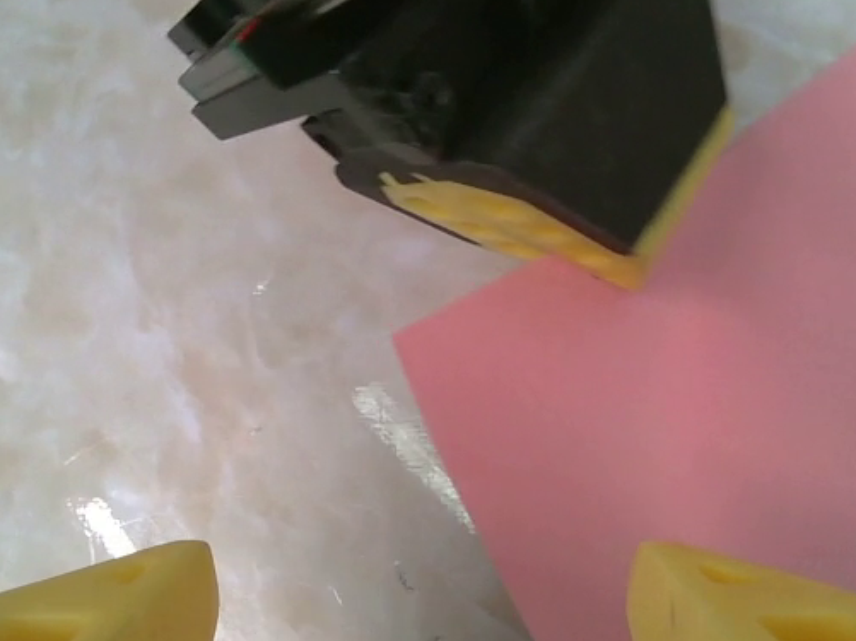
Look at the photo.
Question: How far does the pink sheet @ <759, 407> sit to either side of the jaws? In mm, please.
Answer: right by 78 mm

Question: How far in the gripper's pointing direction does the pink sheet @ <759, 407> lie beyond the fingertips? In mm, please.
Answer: 62 mm

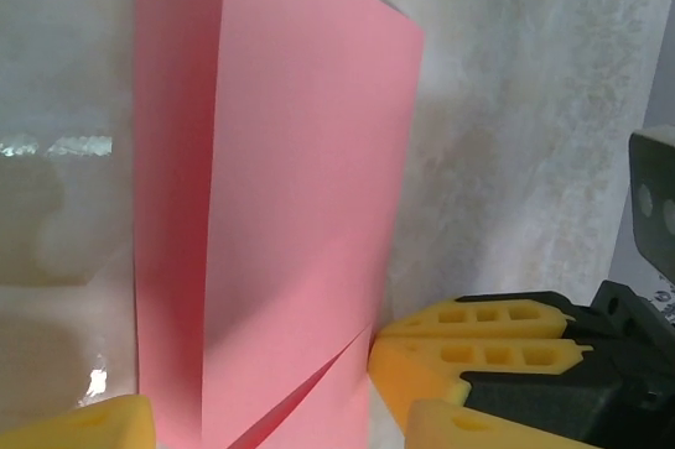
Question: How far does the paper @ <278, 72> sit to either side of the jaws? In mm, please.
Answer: left by 1 mm

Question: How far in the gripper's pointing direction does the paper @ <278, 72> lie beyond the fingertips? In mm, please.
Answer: 51 mm

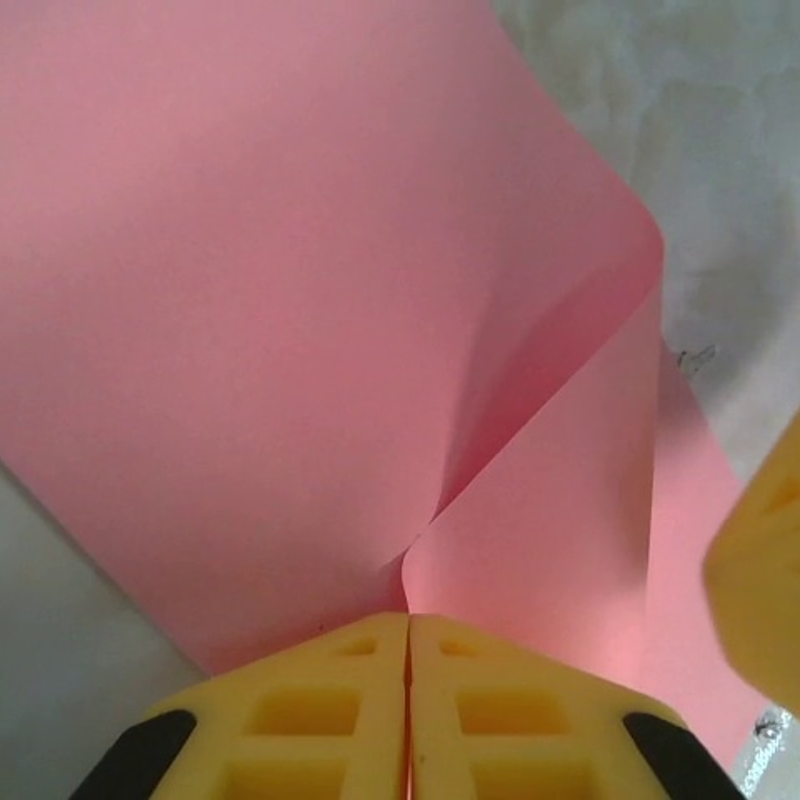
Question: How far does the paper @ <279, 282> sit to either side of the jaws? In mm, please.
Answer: left by 18 mm

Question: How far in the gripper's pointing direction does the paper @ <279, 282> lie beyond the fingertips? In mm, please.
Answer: 18 mm

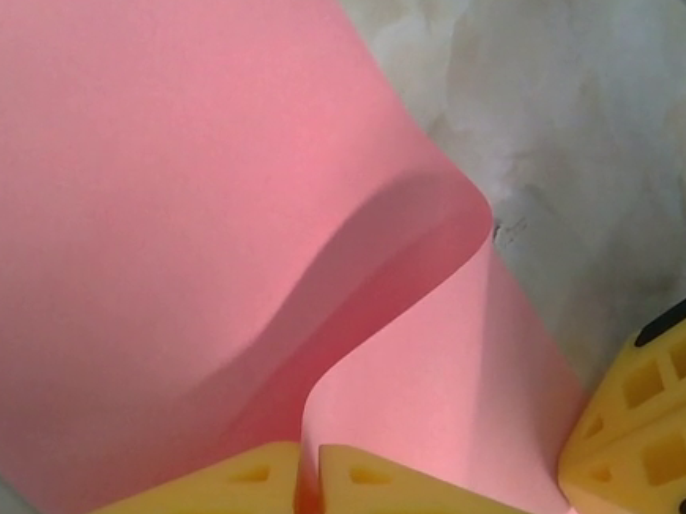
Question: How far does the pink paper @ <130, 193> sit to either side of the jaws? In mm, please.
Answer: left by 29 mm

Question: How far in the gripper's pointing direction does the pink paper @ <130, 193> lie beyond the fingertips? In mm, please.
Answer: 22 mm

